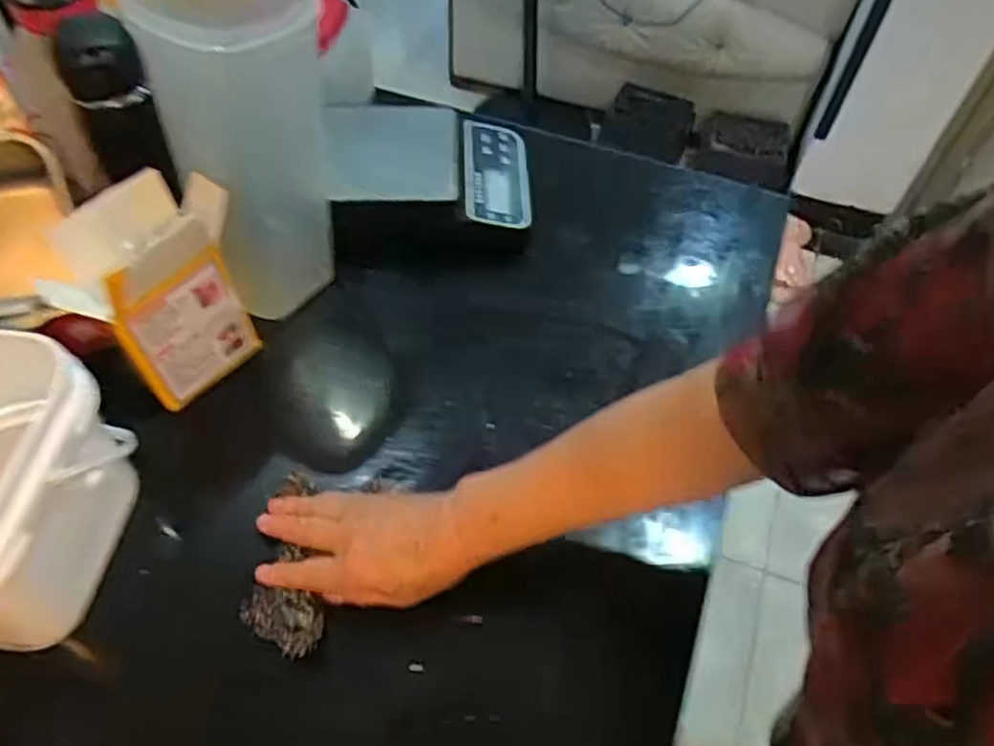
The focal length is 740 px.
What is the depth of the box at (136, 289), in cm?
58.1
